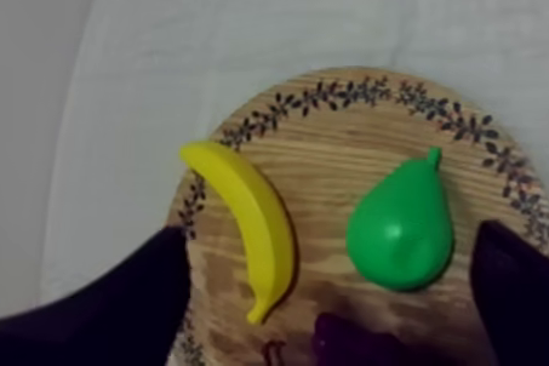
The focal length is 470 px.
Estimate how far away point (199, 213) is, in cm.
40.4
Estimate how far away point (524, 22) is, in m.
0.34
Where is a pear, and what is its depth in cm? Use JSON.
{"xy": [400, 227], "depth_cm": 27.7}
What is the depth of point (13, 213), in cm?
47.1
